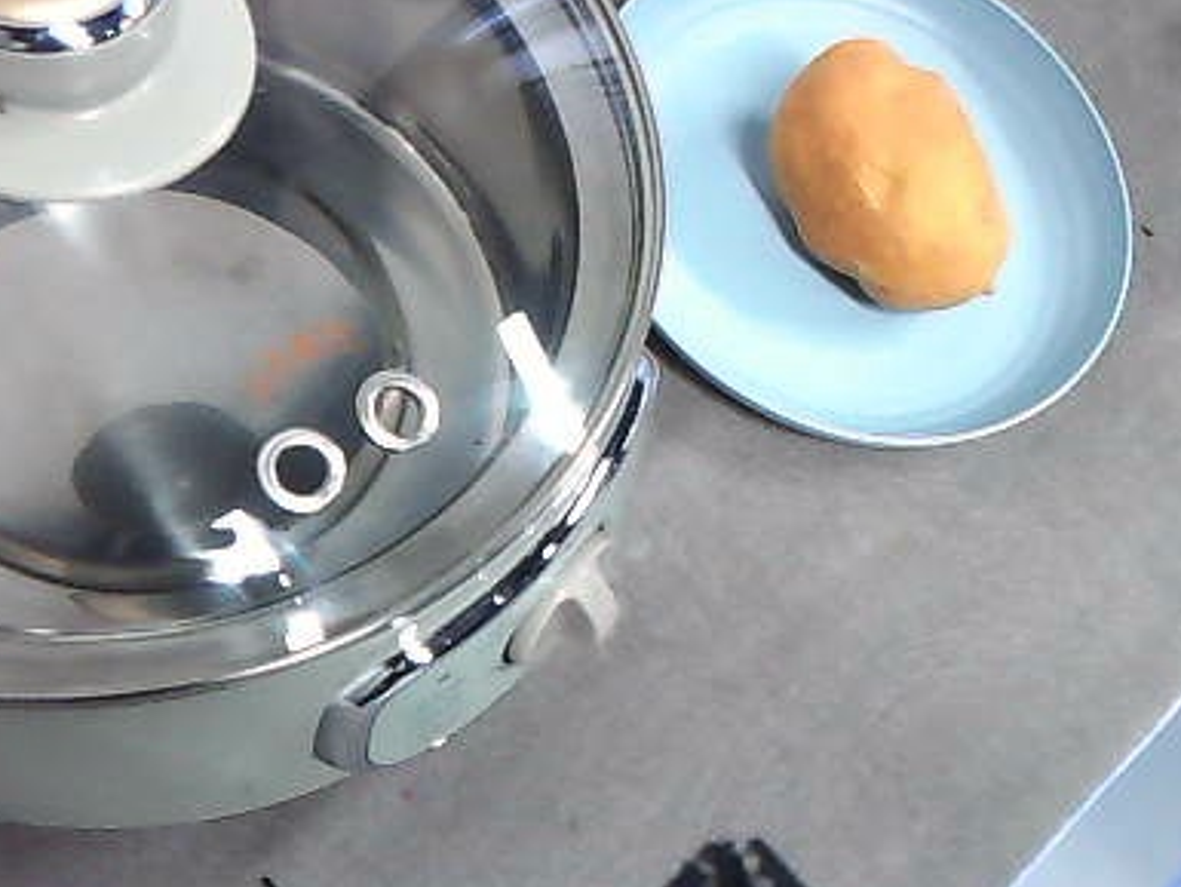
<question>the potato at 888,170 broader than 10 centimeters
(Y/N)</question>
<answer>N</answer>
<question>Determine whether the steamer at 194,732 or the lid at 194,329 is closer to the camera.</question>
<answer>steamer</answer>
<question>How far from the camera would you say the plate at 1050,329 is, in centimetres?</question>
<answer>49.9</answer>
<question>How far back from the lens is the potato at 888,170, in centimetres?</question>
<answer>45.1</answer>
